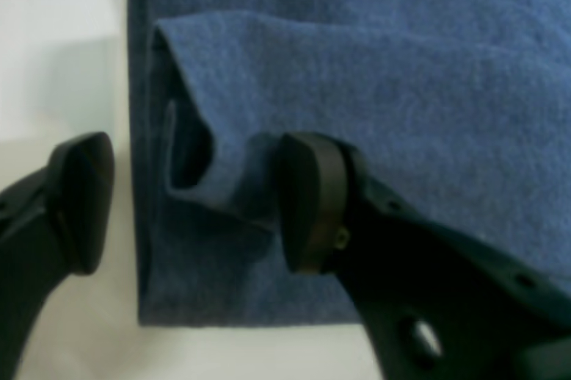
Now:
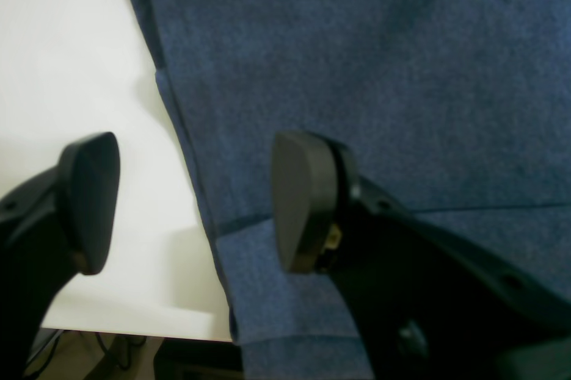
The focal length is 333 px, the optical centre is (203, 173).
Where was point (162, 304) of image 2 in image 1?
out of view
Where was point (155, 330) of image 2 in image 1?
out of view
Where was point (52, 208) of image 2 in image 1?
on the gripper
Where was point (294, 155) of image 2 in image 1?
on the gripper
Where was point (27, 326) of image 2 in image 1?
on the gripper
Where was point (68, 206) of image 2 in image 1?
on the gripper
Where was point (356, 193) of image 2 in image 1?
on the gripper
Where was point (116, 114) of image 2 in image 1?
out of view
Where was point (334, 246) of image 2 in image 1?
on the gripper
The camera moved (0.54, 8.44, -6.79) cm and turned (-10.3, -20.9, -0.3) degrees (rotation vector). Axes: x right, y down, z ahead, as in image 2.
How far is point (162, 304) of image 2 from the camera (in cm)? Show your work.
Same point in image 1: out of view, so can't triangulate
Depth ≈ 23.9 cm
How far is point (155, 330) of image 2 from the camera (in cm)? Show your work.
Same point in image 1: out of view, so can't triangulate
Depth ≈ 24.5 cm
